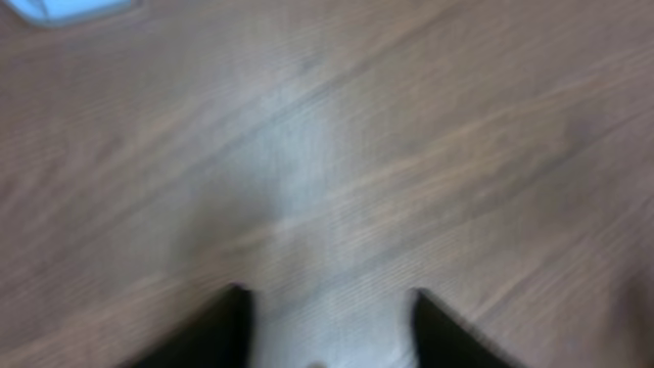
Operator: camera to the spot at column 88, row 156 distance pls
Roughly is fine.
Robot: 0.27 m
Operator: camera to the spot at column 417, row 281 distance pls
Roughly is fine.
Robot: 0.32 m
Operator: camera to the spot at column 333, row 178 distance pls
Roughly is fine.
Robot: 0.31 m
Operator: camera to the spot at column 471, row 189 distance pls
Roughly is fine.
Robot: 0.34 m
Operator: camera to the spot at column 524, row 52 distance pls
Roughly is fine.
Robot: 0.36 m
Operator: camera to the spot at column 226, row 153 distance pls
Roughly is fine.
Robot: 0.29 m
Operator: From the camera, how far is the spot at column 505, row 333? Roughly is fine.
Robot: 0.34 m
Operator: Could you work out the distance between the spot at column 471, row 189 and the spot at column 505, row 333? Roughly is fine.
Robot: 0.15 m
